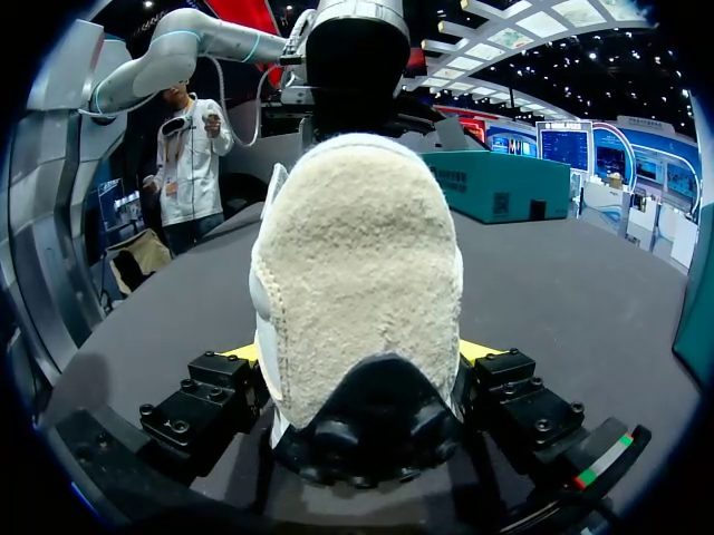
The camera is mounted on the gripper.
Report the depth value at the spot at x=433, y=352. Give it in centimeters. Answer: About 6.1 centimetres
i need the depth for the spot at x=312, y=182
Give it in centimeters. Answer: About 6.2 centimetres
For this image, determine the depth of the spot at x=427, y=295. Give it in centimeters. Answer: About 6.3 centimetres
